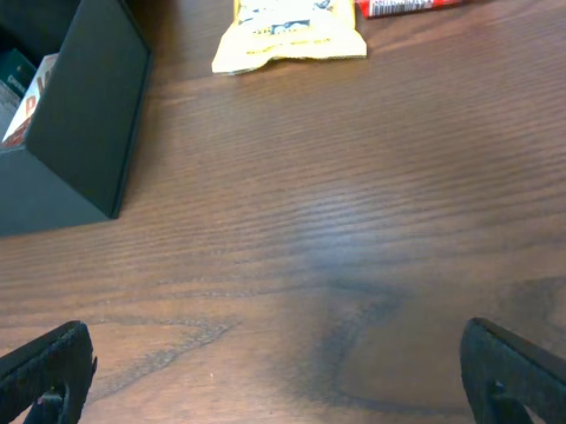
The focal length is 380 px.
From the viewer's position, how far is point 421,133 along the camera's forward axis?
0.761 feet

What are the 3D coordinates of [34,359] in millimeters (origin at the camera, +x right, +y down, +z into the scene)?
(-48, 29, 72)

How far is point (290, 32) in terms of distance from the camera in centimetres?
27.3

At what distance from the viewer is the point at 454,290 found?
0.183 metres

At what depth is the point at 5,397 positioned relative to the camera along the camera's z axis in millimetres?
64

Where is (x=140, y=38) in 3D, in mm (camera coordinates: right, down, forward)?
(-123, -151, 325)

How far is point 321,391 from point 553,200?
0.148 meters

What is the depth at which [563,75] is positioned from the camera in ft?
0.755

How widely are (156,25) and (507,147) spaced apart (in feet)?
1.055

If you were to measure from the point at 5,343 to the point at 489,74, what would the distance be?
13.38 inches

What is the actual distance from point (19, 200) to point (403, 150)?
23.2 centimetres

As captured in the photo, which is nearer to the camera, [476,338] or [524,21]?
[476,338]

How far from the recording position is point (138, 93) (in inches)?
12.06

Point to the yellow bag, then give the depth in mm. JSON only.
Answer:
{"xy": [290, 31], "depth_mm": 273}

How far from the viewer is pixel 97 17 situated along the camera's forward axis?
0.262 metres

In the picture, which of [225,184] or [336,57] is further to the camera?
[336,57]

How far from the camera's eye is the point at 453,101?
238 mm
